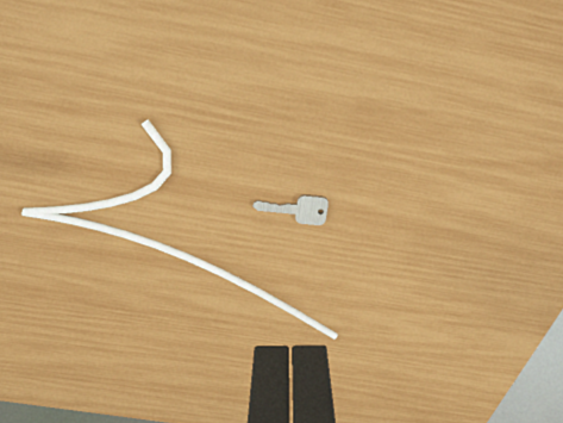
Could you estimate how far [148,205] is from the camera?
0.849 ft

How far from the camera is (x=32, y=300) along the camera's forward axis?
292 mm

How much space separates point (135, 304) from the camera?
292 millimetres

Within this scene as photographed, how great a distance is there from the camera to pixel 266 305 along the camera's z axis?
0.291 meters

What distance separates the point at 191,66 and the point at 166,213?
9.0 centimetres

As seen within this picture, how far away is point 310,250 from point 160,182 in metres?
0.103

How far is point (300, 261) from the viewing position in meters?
0.275

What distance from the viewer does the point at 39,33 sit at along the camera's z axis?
218 mm

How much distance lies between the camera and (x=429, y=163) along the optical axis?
0.244 meters

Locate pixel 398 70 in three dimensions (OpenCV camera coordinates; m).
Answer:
(0.061, -0.073, 0.223)

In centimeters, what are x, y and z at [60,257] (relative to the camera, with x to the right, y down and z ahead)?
(-14.8, 3.1, 27.6)

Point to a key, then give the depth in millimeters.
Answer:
[299, 209], 254 millimeters

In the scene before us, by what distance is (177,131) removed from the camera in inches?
9.39
